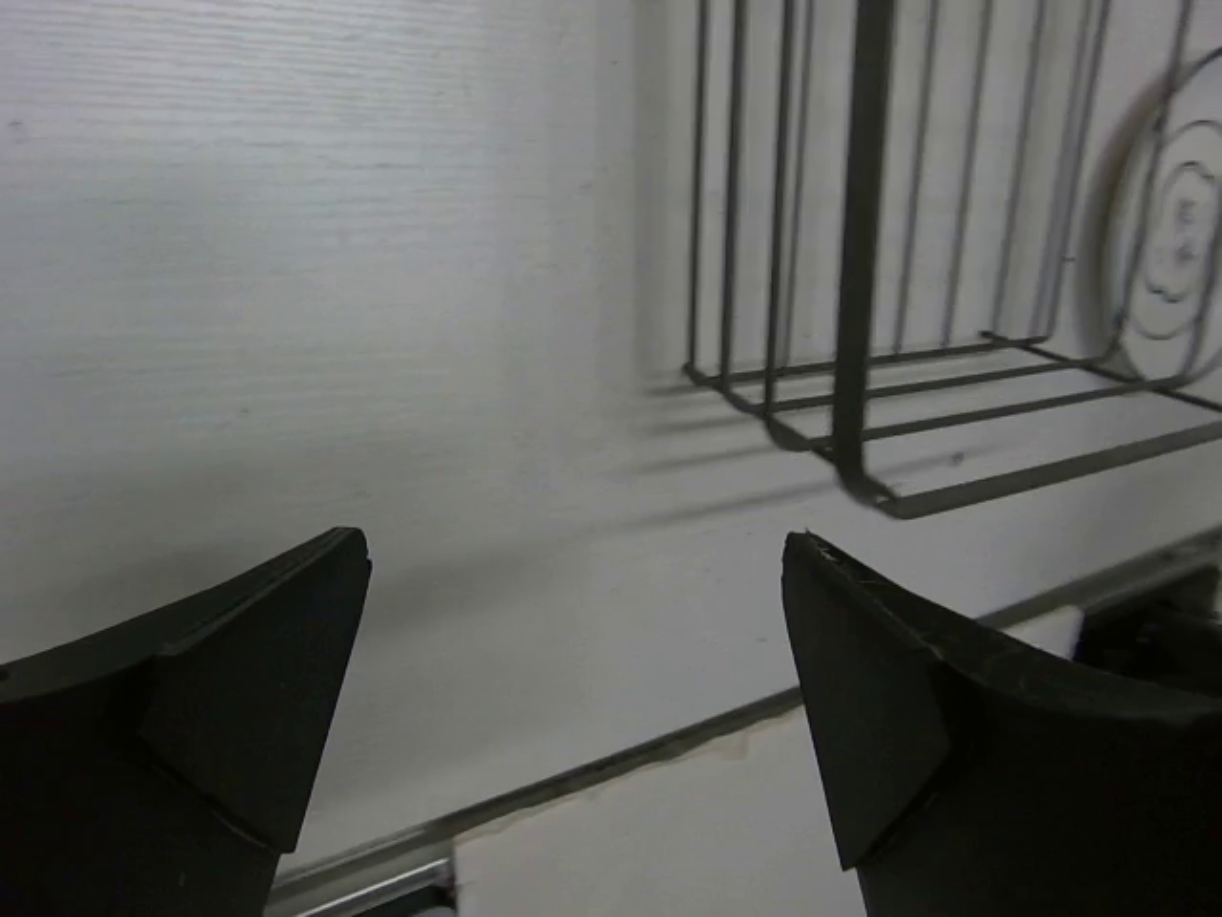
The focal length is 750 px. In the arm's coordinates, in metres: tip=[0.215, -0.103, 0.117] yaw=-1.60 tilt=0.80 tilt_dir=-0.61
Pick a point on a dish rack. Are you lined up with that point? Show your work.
Dish rack: pixel (965, 218)
Where the gripper would land, going straight down: (417, 447)
Offset right in the picture ≈ 0.252 m
Offset up in the picture ≈ 0.079 m
Picture right, in the arm's axes = (cos(yaw), sin(yaw)) = (cos(-1.60), sin(-1.60)) = (-0.029, -1.000)
Picture up, in the arm's axes = (-sin(yaw), cos(yaw)) = (1.000, -0.029)
Move = offset right · picture right + offset up · picture up = 0.252 · (-0.029, -1.000) + 0.079 · (1.000, -0.029) = (0.072, -0.254) m
New position = tip + move = (0.215, -0.103) + (0.072, -0.254) = (0.287, -0.357) m
Distance to move = √(0.072² + (-0.254)²) = 0.264 m
Lined up (within 0.02 m)? 0.264 ≥ 0.02, so no
